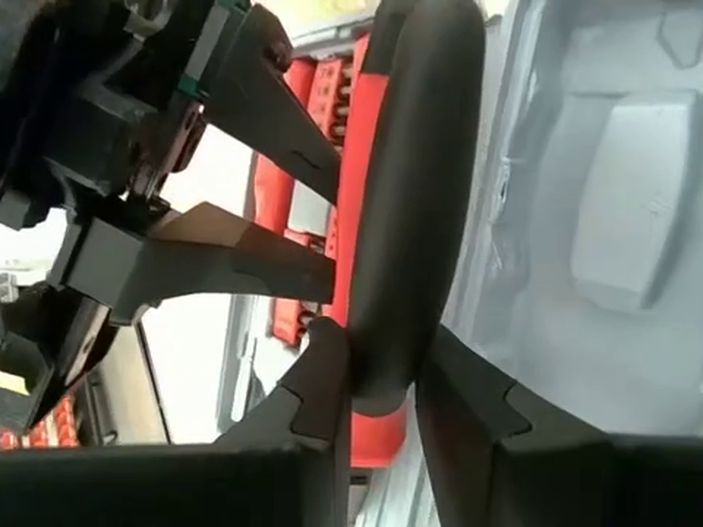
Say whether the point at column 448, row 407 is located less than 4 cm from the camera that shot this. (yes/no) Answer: no
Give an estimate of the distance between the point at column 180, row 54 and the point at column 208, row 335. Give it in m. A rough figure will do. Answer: 0.21 m
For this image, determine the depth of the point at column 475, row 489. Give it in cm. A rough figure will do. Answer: 7 cm
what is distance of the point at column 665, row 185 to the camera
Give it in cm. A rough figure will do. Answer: 10 cm
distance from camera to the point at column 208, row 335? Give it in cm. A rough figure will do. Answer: 30 cm
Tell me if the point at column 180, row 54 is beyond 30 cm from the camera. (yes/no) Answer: no
